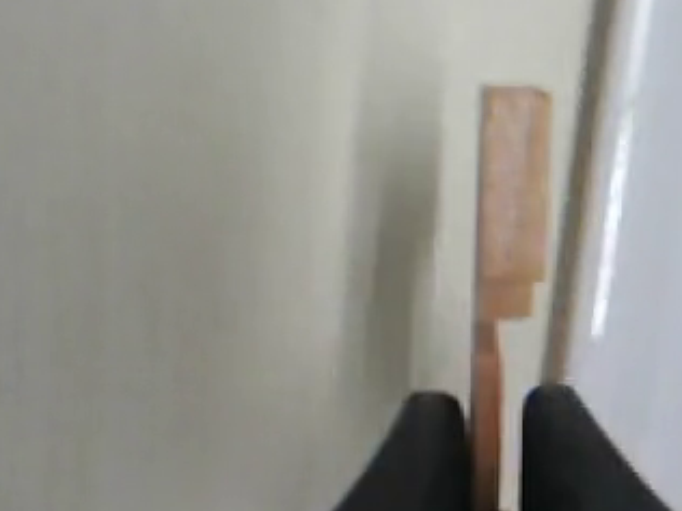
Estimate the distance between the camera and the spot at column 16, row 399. Roughly 6.1 inches.
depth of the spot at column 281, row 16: About 5.9 inches from the camera.
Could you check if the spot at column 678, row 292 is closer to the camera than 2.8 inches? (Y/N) N.
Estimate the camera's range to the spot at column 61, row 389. The depth is 6.1 inches.
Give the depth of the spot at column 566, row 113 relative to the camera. Maybe 6.1 inches.
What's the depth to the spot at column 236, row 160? It's about 6.0 inches away.
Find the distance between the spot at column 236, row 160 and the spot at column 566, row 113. 1.9 inches or so.
